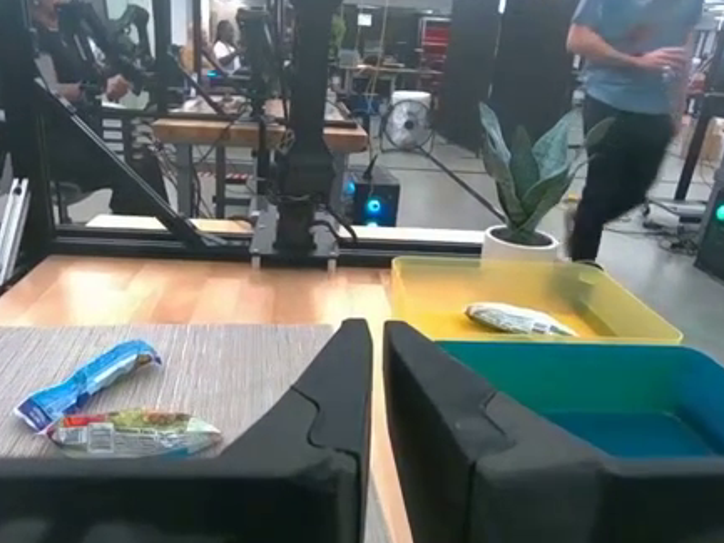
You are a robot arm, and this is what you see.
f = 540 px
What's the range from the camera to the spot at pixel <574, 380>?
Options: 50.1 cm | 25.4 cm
50.1 cm

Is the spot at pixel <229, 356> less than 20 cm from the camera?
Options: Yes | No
No

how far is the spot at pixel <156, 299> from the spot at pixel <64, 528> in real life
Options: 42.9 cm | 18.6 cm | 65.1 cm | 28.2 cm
65.1 cm

